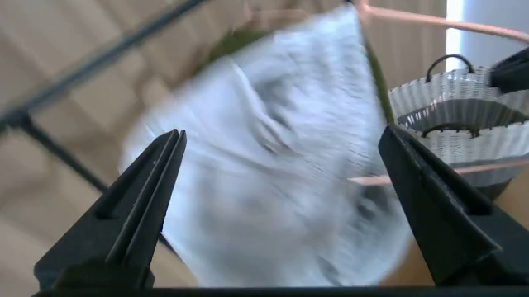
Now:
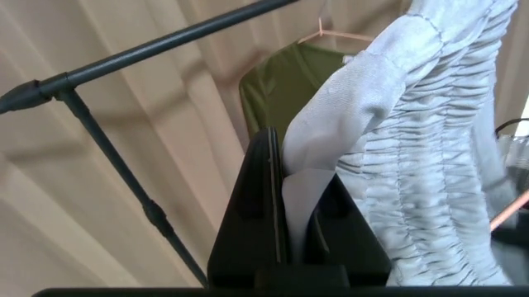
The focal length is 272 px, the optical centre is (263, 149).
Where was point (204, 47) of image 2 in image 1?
[148, 55]
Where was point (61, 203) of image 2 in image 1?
[44, 239]
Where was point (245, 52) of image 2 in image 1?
[187, 51]
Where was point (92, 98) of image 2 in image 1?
[48, 128]
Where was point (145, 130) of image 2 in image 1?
[111, 148]
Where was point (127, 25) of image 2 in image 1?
[65, 49]
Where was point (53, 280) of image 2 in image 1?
out of view
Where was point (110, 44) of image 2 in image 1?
[53, 72]
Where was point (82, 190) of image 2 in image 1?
[63, 222]
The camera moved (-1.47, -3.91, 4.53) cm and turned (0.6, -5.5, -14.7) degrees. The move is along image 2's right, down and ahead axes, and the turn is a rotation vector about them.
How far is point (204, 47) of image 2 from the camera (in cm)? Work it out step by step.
Match in image 1: (148, 55)
Lens distortion: small
Without the rotation = (148, 55) rotated by (-0.6, 5.5, 14.7) degrees = (204, 39)
Disparity in y = 39 − 47 = -8 px, too small to triangulate
Estimated depth ≈ 59.5 cm
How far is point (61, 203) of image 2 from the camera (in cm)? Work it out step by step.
Match in image 1: (44, 239)
Lens distortion: small
Without the rotation = (44, 239) rotated by (-0.6, 5.5, 14.7) degrees = (69, 184)
Disparity in y = 184 − 203 = -19 px
Pixels from centre = 184 − 149 = 35 px
Depth = (focal length × move down − pixels from centre × move ahead) ÷ disparity = (272 × (-3.91) − 35 × 4.53) ÷ (-19) = (-1063.52 − 158.55) ÷ (-19) = -1222.07 ÷ (-19) = 64.3 cm
